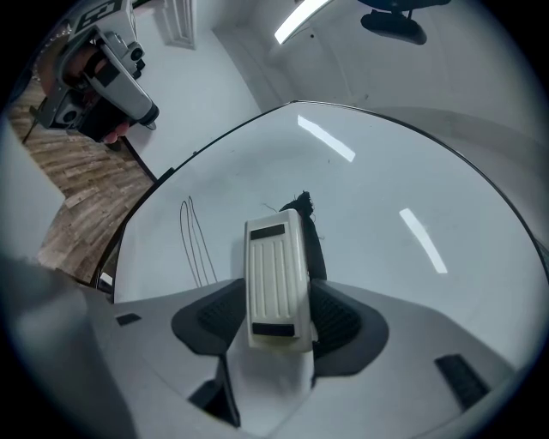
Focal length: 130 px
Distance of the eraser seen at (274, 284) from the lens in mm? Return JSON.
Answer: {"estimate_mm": 89}
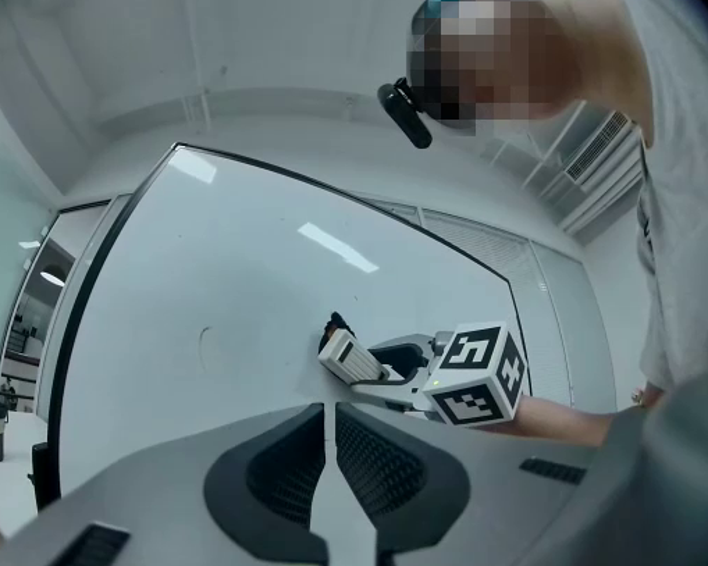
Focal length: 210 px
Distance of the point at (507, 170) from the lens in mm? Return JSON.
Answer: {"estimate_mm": 2061}
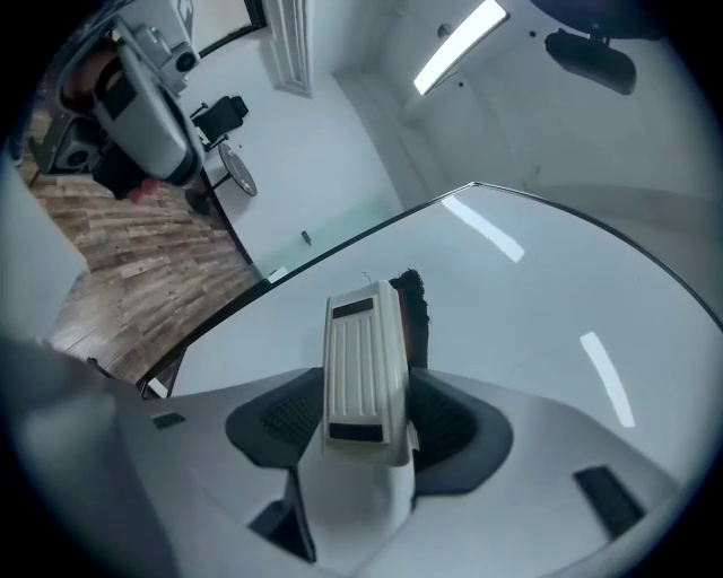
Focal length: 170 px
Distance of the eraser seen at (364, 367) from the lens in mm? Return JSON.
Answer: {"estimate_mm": 92}
